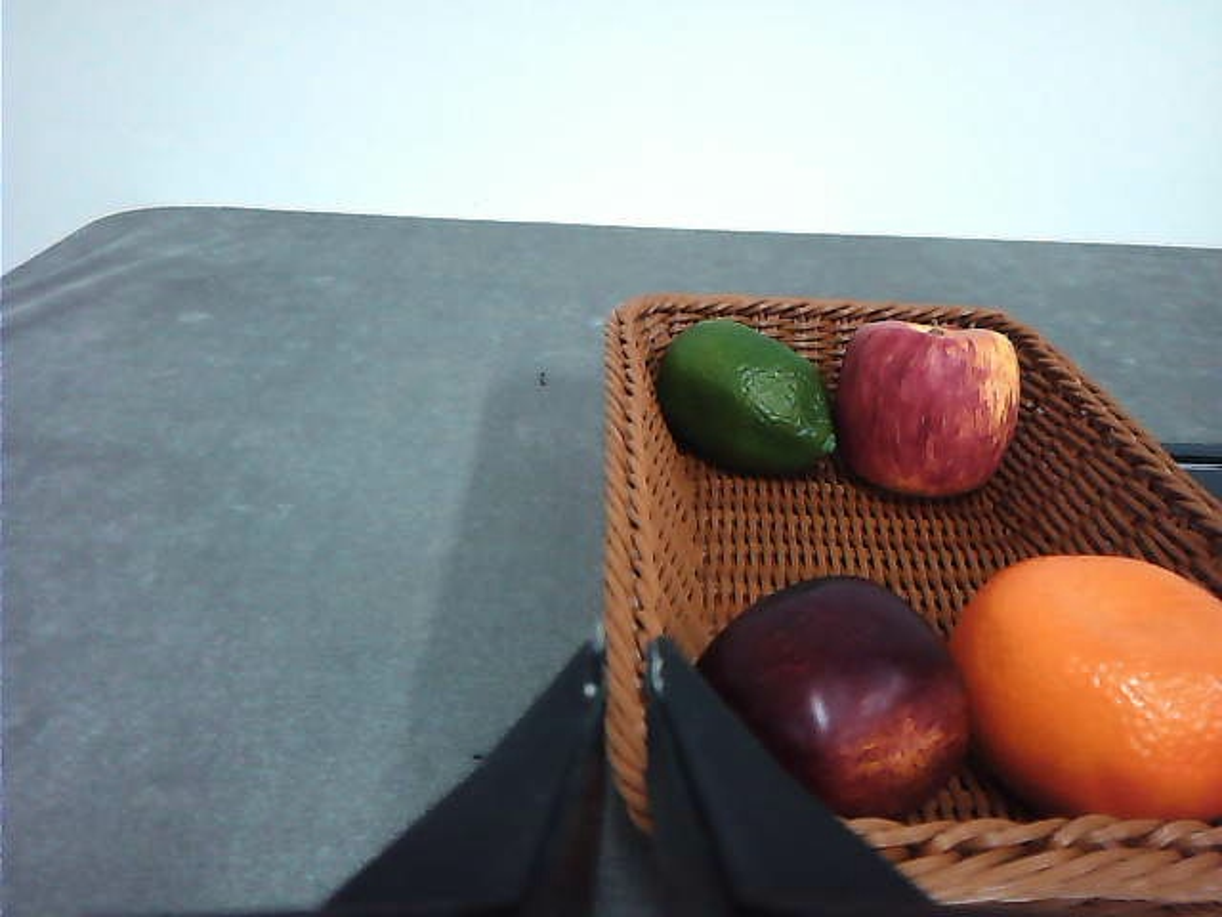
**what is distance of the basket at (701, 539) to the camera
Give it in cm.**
The camera is 33.7 cm from the basket at (701, 539).

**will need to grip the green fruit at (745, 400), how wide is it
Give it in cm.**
roughly 5.7 cm

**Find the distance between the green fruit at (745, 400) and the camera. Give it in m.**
0.352 m from the camera.

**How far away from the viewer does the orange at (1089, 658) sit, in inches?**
I'd estimate 8.3 in.

